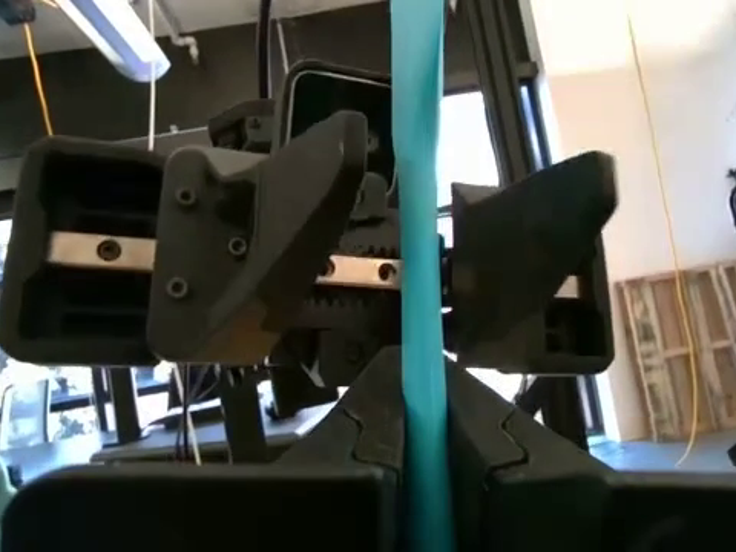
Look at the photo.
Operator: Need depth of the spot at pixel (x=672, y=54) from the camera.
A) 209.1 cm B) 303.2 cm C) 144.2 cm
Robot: B) 303.2 cm
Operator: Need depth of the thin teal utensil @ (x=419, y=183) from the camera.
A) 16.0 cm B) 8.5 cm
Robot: B) 8.5 cm
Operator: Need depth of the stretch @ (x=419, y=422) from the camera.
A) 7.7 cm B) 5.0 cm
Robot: A) 7.7 cm
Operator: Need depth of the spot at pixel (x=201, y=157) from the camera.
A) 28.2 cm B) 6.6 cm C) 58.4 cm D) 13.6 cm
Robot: D) 13.6 cm
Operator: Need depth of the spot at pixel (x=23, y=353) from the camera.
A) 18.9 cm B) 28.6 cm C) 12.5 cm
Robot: C) 12.5 cm
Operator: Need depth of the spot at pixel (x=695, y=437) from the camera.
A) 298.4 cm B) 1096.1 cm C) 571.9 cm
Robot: A) 298.4 cm
